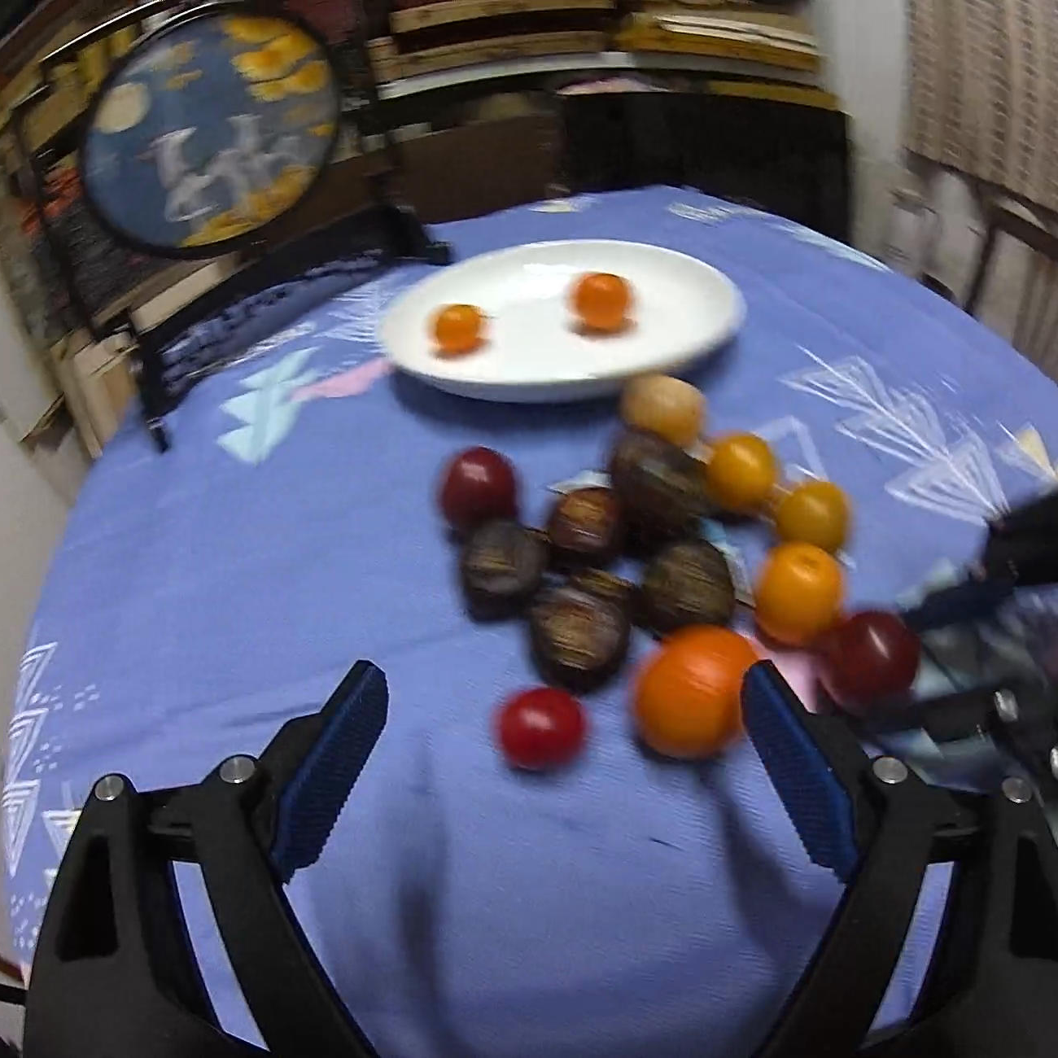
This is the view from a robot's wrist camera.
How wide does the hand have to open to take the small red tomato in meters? About 0.029 meters
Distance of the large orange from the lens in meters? About 0.132 meters
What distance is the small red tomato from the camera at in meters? About 0.145 meters
